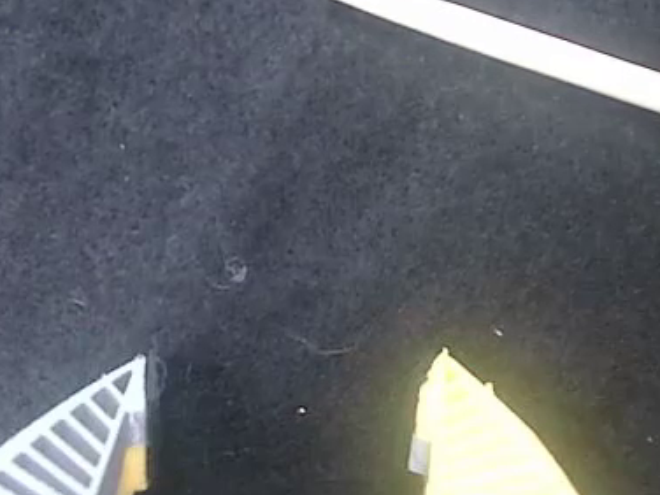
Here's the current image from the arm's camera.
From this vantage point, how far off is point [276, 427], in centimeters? Maybe 11 centimetres.
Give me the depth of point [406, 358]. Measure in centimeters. That's 11 centimetres.
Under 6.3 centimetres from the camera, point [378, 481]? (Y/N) N
